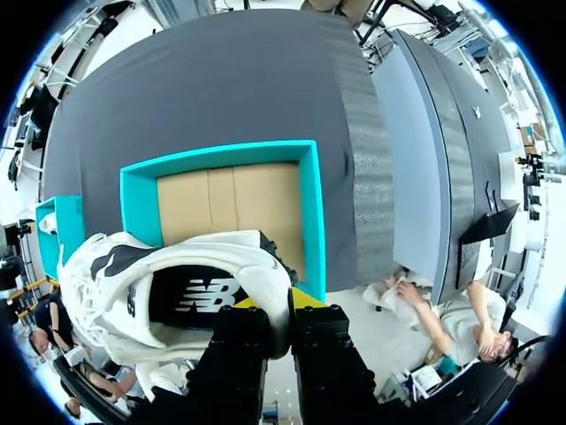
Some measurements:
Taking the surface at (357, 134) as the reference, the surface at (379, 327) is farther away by 0.972m.
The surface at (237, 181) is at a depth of 0.404m.
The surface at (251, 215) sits 0.413m from the camera.
